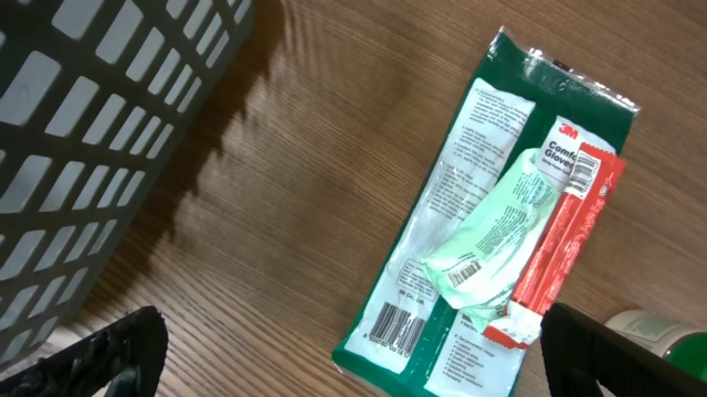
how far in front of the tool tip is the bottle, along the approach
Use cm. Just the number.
9.9
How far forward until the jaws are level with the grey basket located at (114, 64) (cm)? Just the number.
10.8
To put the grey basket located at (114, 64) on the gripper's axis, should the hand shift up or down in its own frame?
up
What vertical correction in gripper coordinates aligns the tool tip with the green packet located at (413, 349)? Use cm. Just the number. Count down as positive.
14.8
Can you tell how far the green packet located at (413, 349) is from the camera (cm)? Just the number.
26.9
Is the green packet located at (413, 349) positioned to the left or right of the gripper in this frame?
right
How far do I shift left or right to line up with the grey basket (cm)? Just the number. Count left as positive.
11.4
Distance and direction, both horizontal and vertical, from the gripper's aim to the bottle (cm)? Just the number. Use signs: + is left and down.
[-21.2, 11.5]
